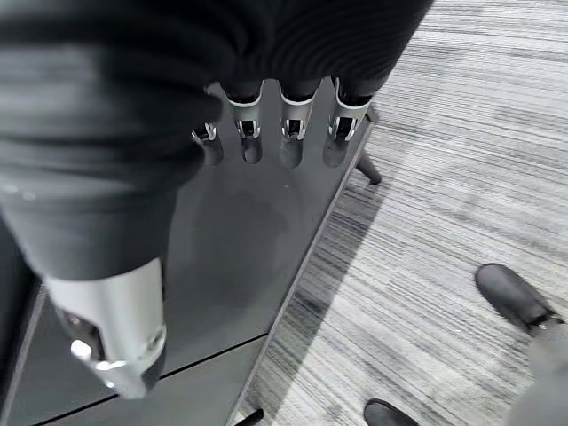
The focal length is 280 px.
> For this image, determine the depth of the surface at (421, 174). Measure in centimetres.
About 59.0 centimetres.
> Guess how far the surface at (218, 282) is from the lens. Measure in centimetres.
About 31.6 centimetres.
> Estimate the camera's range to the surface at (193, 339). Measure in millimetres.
About 327 millimetres.
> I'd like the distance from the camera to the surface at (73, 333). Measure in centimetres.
About 7.5 centimetres.
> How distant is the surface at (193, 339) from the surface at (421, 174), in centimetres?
About 54.1 centimetres.
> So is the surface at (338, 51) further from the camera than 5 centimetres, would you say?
Yes.
